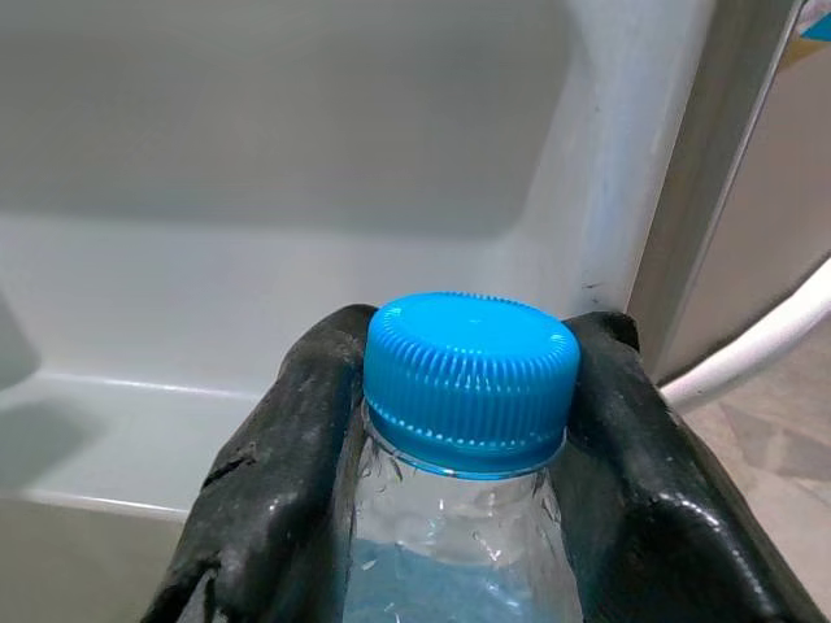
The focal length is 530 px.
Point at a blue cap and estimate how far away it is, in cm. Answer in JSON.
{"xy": [469, 373], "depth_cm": 6.5}
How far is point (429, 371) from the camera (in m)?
0.065
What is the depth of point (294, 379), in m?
0.070
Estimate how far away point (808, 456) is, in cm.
91.1
